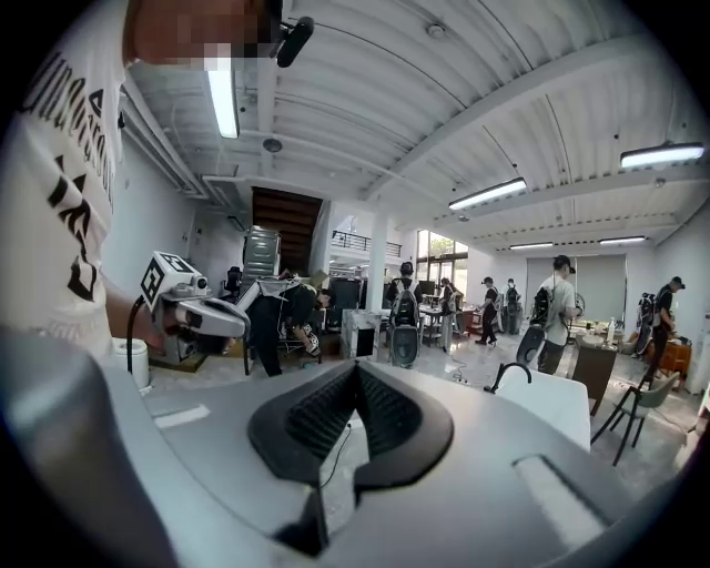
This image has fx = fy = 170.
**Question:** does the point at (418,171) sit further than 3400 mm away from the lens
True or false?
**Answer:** false

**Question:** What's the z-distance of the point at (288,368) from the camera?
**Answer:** 207.1 cm

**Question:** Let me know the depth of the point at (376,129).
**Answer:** 148.2 cm

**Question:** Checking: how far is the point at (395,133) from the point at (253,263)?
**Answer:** 265.1 cm

